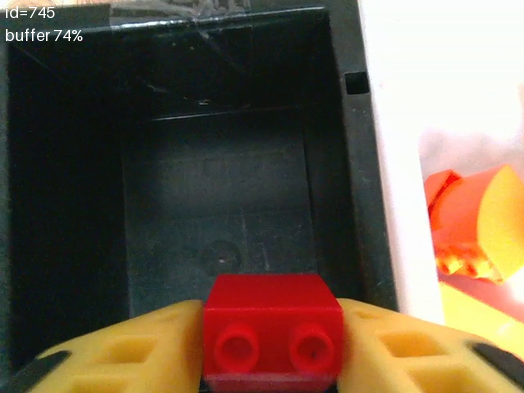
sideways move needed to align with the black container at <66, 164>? Left: 79 millimeters.
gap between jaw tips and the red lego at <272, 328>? ~23 millimeters.
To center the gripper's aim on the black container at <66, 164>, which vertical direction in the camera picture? Up.
